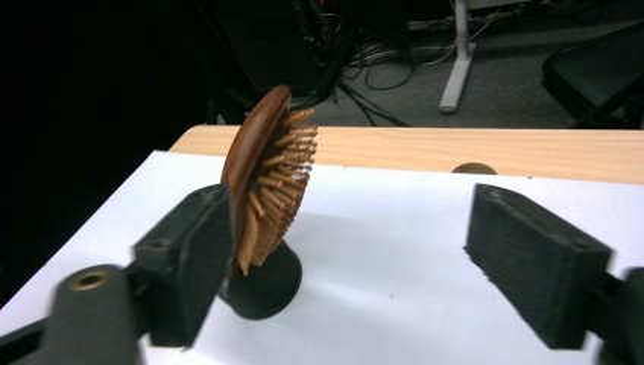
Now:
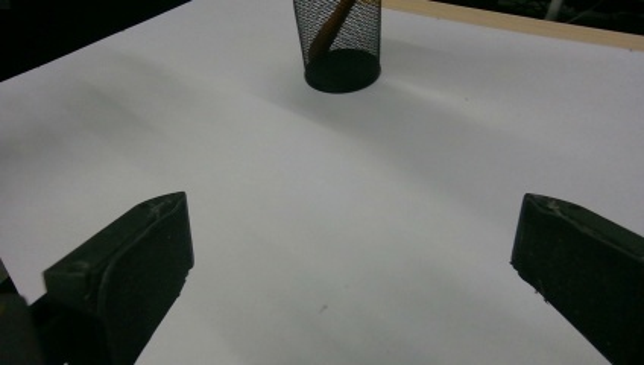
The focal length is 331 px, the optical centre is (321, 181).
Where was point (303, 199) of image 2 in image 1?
out of view
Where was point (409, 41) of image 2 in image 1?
[323, 211]
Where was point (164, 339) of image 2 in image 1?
out of view
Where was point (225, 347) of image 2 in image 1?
out of view
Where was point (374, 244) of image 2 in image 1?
out of view
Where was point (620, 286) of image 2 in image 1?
on the gripper
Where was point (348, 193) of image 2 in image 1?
out of view
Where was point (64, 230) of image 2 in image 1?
out of view
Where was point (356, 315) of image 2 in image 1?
out of view
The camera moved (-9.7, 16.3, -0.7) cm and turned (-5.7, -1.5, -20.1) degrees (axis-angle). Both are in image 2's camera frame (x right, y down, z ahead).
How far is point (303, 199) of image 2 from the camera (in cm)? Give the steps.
Same point in image 1: out of view, so can't triangulate
Depth ≈ 24.8 cm
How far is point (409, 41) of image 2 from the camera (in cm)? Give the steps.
Same point in image 1: (323, 211)
Lens distortion: small
Corrected for the turn = (323, 211) rotated by (5.7, 1.5, 20.1) degrees = (327, 179)
Shift in y = 179 − 41 = 138 px
Pixels from centre = 179 − 181 = -2 px
Depth = (focal length × move down − pixels from centre × move ahead) / shift = (331 × 16.3 − (-2) × (-0.7)) / 138 = (5395.3 − 1.4) / 138 = 5393.9 / 138 = 39.1 cm
